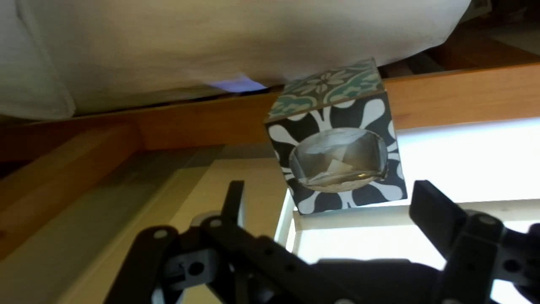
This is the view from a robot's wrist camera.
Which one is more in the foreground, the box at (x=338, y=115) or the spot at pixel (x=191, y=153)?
The box at (x=338, y=115).
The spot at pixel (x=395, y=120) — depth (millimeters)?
391mm.
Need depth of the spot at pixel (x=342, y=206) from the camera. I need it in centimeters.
32.0cm.
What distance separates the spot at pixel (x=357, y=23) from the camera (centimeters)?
44.4cm.
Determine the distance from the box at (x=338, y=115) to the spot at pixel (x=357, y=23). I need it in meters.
0.241m.
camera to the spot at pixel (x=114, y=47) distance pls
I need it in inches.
21.2in.
